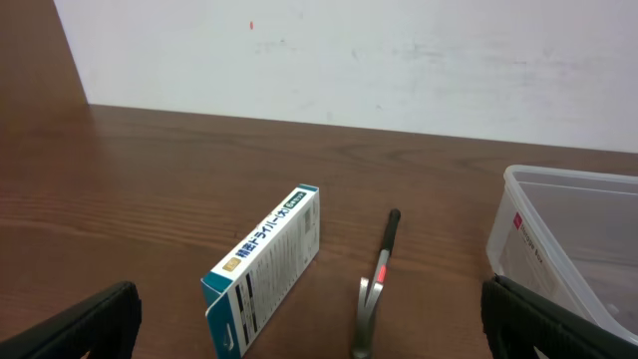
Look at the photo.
**Tell me whether the container seen at (581, 210) is left or right of the end effector. Tell me briefly.**
From what I can see, right.

**How far does the arm still need to advance before the fingertips are even with the box seen at (246, 284) (inches)? Tell me briefly.**
I'd say 3.8 inches.

**if the hand moves 19 inches straight ahead, does it still fall short of the container seen at (581, 210)**
No

**Test item: indicate whether the box seen at (246, 284) is located left or right of the gripper. Tell me briefly.**
Left, I think.

